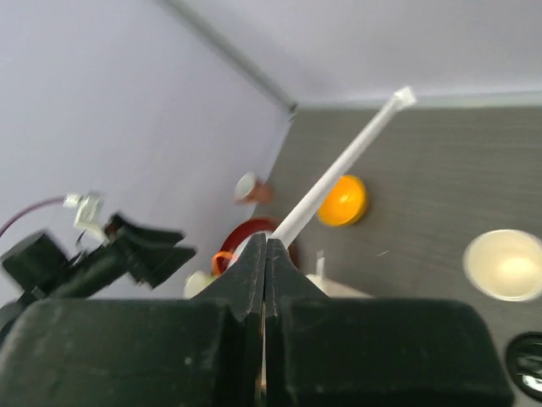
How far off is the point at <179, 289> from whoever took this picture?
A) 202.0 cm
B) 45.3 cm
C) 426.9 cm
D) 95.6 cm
D) 95.6 cm
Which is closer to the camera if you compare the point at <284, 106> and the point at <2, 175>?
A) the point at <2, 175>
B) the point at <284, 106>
A) the point at <2, 175>
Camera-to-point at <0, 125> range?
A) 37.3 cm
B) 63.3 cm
B) 63.3 cm
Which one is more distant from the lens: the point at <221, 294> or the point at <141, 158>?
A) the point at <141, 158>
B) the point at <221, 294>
A) the point at <141, 158>
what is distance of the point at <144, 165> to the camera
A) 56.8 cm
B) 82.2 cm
B) 82.2 cm
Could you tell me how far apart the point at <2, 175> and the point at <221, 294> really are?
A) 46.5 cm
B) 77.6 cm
B) 77.6 cm
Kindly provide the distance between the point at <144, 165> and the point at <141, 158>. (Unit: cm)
1.8 cm
